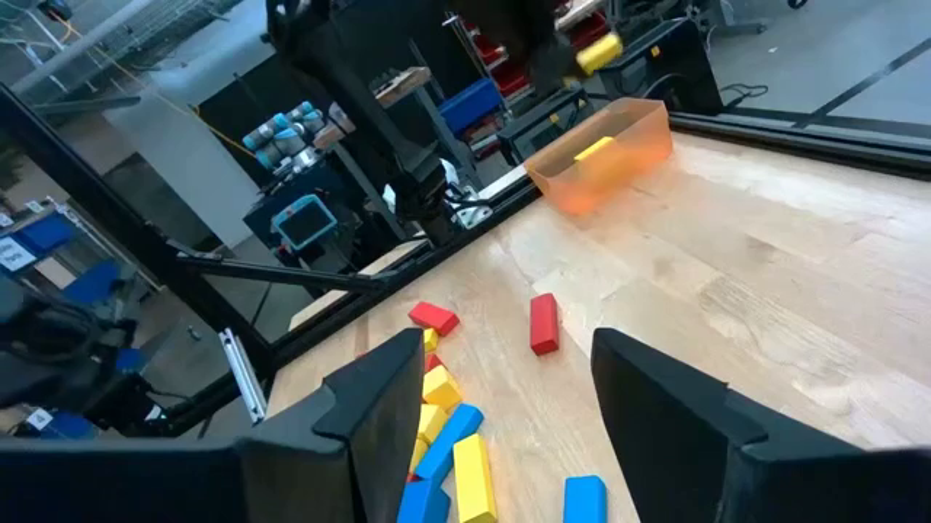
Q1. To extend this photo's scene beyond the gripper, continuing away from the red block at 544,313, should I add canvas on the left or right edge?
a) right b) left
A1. b)

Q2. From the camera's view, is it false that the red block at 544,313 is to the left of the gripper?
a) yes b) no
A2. a)

